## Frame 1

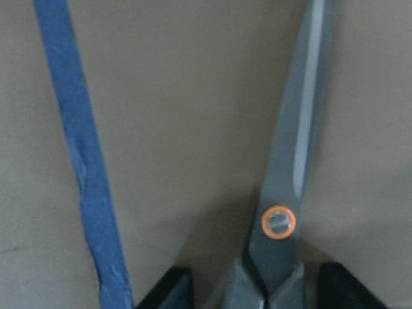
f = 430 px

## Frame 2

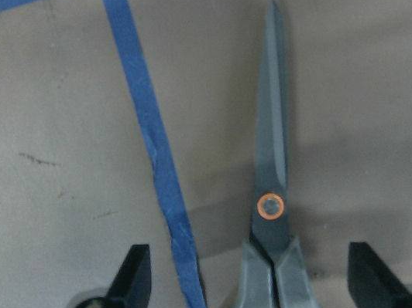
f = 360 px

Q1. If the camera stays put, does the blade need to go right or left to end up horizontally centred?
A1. Left

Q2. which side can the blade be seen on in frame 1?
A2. Right

